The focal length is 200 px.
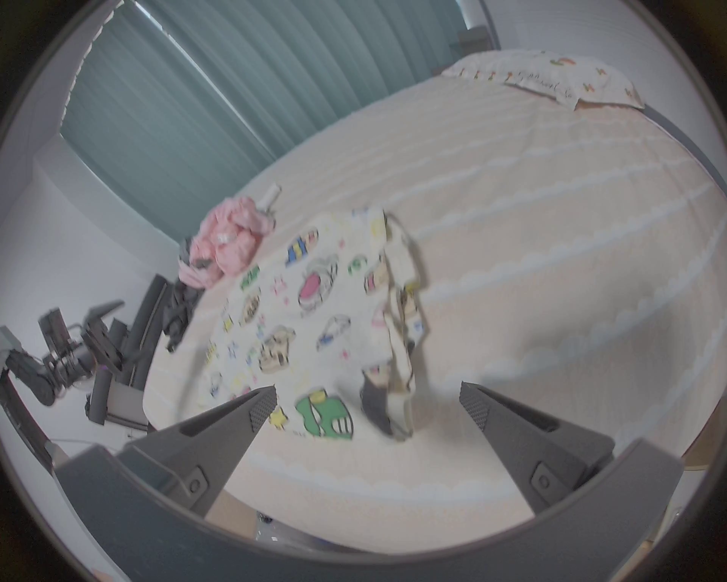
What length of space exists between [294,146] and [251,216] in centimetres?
124.4

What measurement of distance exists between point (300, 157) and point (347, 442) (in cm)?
98.6

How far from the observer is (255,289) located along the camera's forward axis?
245mm

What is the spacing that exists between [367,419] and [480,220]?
209 mm

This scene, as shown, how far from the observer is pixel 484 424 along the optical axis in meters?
0.063

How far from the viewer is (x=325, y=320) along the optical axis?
184 mm

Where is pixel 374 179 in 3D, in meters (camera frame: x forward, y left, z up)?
(0.310, -0.020, 0.192)

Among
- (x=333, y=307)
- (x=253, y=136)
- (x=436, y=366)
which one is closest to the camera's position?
(x=436, y=366)

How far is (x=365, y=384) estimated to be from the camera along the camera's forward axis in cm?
13.4

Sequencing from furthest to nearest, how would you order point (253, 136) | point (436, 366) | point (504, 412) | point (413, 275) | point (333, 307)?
1. point (253, 136)
2. point (333, 307)
3. point (413, 275)
4. point (436, 366)
5. point (504, 412)

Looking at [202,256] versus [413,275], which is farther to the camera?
[202,256]

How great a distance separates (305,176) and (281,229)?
243 millimetres

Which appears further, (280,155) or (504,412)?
(280,155)

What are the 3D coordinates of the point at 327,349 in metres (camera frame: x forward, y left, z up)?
(0.165, 0.031, -0.050)

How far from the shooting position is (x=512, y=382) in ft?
0.347

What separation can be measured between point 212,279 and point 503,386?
23.82 inches

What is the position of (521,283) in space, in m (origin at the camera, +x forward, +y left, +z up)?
(0.134, -0.130, 0.007)

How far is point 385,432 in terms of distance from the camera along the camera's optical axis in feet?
0.375

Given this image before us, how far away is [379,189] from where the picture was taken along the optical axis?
287 millimetres

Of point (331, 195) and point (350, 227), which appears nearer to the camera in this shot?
point (350, 227)

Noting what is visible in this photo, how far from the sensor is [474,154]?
0.752 feet

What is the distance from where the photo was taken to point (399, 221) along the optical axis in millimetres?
231

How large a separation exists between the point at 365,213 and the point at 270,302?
14.8 cm
